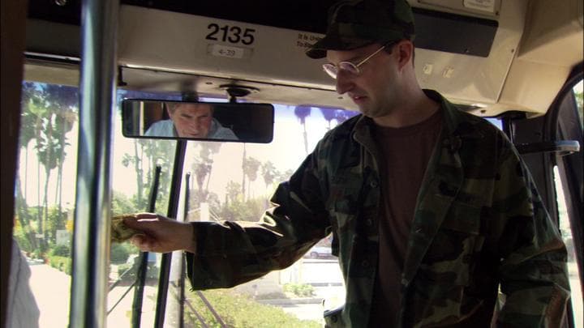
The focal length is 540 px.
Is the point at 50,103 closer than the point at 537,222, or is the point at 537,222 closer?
the point at 537,222

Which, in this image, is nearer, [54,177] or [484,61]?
[54,177]

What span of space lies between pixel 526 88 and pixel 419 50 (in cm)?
68

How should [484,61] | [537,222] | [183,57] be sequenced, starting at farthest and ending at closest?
[484,61] → [183,57] → [537,222]

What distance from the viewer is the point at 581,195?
2.83 m

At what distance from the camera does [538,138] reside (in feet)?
9.56

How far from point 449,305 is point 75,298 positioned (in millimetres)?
1352

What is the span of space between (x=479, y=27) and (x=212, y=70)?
1276mm

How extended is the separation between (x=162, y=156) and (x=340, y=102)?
3.10ft

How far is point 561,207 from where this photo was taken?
2910 mm

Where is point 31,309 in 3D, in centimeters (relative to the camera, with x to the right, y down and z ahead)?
(-81, 45, 167)

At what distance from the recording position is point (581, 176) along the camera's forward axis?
2793 millimetres

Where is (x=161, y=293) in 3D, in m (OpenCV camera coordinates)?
(-0.66, 0.66, 2.72)

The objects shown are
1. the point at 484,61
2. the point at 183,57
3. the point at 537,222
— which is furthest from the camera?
the point at 484,61

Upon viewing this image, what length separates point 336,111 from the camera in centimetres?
301

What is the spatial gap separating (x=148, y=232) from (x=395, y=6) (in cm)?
121

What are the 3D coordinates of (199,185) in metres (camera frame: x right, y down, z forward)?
(-0.46, 0.11, 2.69)

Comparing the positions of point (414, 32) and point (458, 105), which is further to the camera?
point (458, 105)

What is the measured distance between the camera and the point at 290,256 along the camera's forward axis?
2.17 m

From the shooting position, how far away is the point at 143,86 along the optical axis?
240cm

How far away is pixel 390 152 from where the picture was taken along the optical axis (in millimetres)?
2049

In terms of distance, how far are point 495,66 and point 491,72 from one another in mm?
34

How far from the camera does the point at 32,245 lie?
7.20ft
